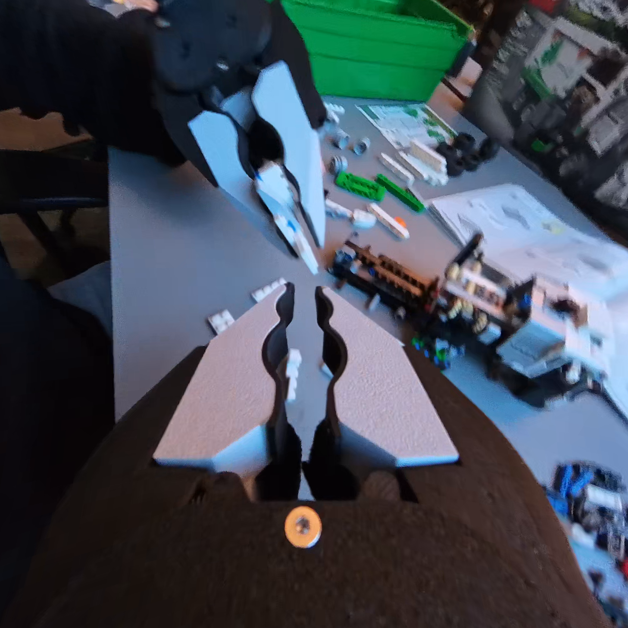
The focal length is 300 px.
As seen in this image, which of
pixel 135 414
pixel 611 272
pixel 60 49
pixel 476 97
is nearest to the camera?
pixel 135 414

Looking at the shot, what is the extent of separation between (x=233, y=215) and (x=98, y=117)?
149 mm

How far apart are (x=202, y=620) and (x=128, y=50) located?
1.141 feet

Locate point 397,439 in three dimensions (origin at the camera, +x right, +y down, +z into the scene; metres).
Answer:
(0.019, 0.028, 0.067)

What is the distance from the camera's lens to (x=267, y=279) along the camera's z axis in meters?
0.258

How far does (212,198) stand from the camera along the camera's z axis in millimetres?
298

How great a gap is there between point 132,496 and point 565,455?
0.285 meters

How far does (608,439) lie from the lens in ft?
0.780

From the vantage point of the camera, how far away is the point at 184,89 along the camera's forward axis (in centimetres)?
17.6

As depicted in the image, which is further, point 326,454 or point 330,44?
point 330,44

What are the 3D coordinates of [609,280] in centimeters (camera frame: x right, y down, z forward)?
(30.4, -3.4, 31.7)

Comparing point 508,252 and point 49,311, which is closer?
point 49,311

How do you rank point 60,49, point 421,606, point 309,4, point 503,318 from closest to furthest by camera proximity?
point 421,606 → point 503,318 → point 60,49 → point 309,4

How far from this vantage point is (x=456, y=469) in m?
0.062

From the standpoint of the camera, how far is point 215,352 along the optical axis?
92 millimetres

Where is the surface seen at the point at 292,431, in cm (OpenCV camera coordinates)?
(-1.4, 7.7, 19.2)

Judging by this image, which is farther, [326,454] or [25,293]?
[25,293]

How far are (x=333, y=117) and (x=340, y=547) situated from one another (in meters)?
0.471

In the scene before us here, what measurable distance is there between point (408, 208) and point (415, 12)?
1.459 ft

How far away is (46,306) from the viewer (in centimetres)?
25.3

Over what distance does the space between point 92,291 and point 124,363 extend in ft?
0.782

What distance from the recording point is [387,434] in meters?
0.068

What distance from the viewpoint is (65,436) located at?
0.701 feet
